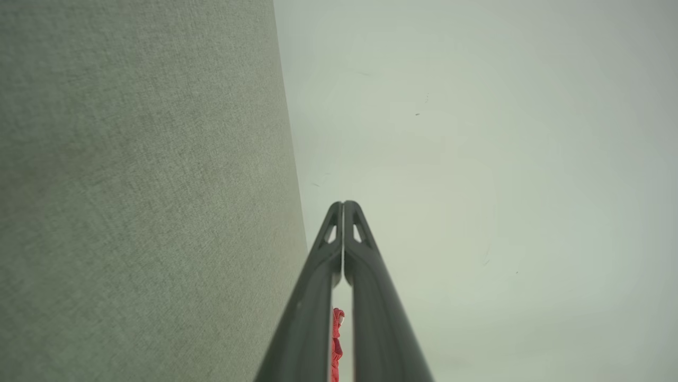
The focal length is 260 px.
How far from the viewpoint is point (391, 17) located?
0.441 metres

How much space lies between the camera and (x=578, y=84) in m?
0.439

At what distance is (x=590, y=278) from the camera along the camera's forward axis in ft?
2.145

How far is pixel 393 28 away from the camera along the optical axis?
45.0 cm
